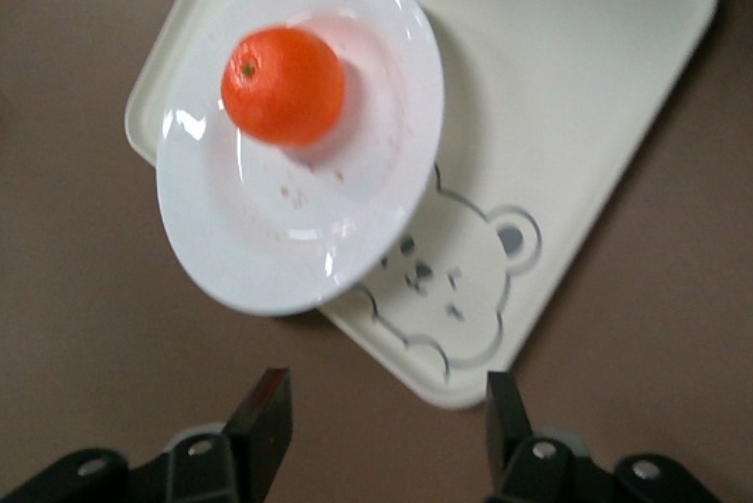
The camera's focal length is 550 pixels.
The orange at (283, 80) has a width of 70 millimetres.
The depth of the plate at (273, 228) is 370 millimetres.
